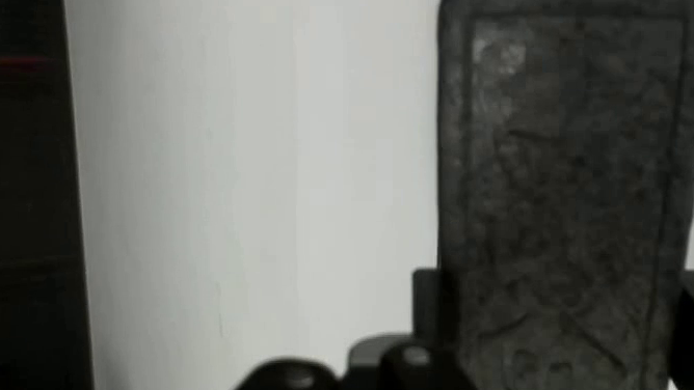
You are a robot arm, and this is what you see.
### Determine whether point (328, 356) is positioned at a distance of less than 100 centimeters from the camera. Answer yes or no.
Yes

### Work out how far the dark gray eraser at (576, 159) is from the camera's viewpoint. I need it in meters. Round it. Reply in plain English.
From the viewpoint of this photo, the dark gray eraser at (576, 159) is 0.14 meters away.

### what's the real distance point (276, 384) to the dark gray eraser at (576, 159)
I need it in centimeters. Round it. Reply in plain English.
Between point (276, 384) and the dark gray eraser at (576, 159), the distance is 7 centimeters.

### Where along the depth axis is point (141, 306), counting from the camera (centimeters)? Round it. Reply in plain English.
In this image, the depth of point (141, 306) is roughly 92 centimeters.

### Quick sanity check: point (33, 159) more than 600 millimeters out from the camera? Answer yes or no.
Yes

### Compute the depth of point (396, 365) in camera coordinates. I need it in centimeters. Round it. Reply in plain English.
The distance from the camera to point (396, 365) is 12 centimeters.

